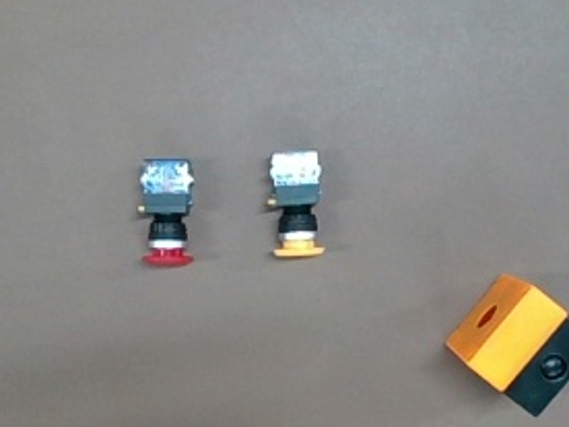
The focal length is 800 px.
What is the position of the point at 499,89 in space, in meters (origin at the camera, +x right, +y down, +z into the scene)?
(0.161, -0.091, 0.620)

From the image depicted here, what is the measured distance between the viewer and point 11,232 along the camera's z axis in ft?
2.03

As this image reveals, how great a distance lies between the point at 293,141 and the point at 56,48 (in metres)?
0.19

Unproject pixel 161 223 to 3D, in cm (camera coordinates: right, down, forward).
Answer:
(-9.2, 0.9, 59.6)

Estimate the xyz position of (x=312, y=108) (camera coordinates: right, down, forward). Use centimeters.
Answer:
(2.0, -7.8, 61.8)

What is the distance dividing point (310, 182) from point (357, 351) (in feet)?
0.46

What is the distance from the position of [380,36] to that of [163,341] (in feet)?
0.94

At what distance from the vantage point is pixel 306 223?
0.60m

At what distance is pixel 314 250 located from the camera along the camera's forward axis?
596 mm

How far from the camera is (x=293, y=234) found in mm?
594

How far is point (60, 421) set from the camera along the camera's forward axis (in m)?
0.63

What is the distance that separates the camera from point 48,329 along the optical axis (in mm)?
622

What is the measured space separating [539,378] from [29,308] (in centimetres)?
38.8

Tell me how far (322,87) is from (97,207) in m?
0.19

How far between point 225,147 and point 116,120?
86mm

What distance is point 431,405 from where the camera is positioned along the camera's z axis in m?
0.63

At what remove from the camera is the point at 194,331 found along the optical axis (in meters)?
0.62

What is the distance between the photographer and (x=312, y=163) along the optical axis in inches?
23.49
